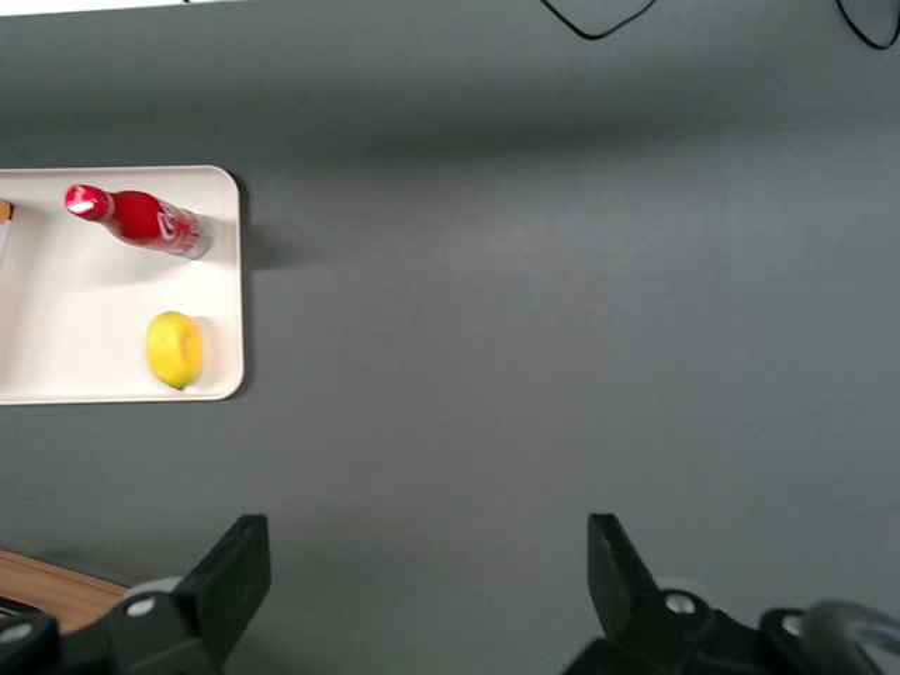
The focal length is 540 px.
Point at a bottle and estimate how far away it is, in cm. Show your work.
Pixel: (138, 218)
Endpoints: (128, 242), (149, 194)
Size in pixels = √((149 - 128)² + (242 - 194)²) = 52 px
True size ≈ 5.0 cm
Depth = focal length × true size / size in pixels = 540 × 5.0 / 52 = 51.9 cm
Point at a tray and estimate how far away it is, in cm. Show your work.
Pixel: (82, 294)
Endpoints: (117, 167), (122, 401)
Size in pixels = √((122 - 117)² + (401 - 167)²) = 234 px
True size ≈ 26.6 cm
Depth = focal length × true size / size in pixels = 540 × 26.6 / 234 = 61.4 cm
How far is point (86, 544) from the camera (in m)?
0.613
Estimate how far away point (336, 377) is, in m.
0.621
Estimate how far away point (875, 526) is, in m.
0.635
